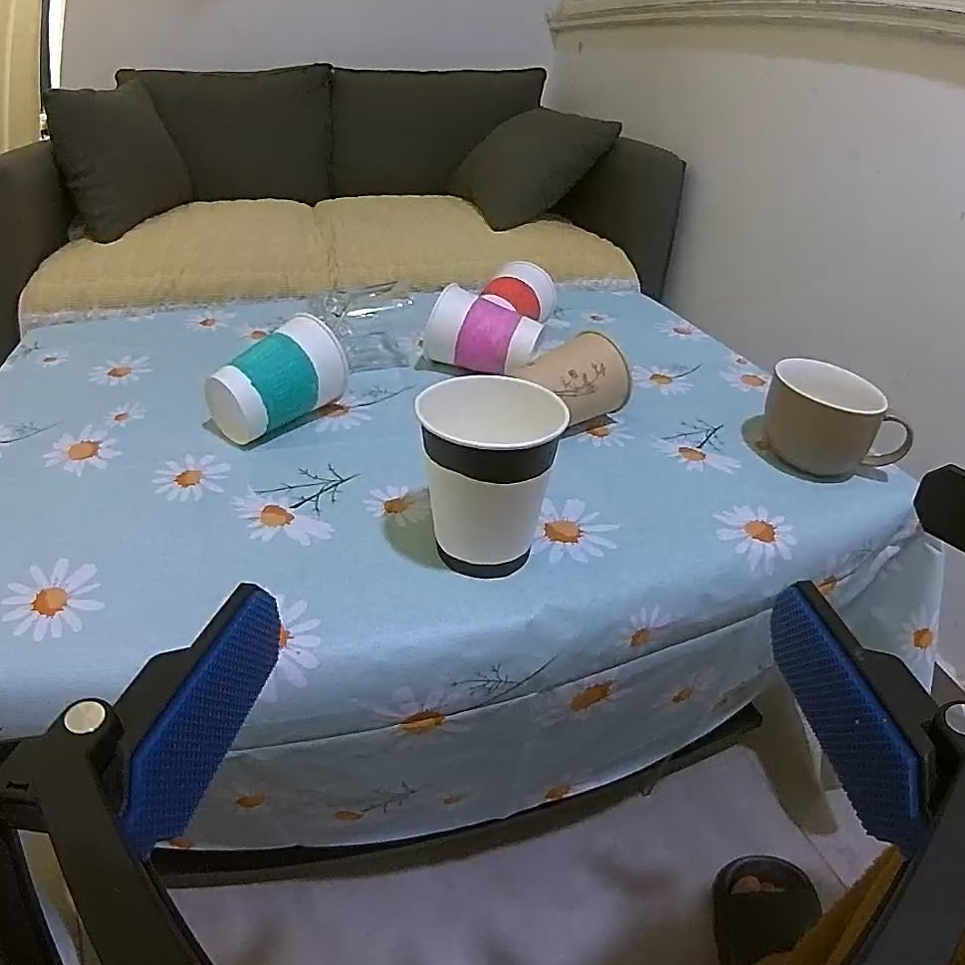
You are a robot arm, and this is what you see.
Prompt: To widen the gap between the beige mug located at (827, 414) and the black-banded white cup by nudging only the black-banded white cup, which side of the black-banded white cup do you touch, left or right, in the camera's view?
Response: right

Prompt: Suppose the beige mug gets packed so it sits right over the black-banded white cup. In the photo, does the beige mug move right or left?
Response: left

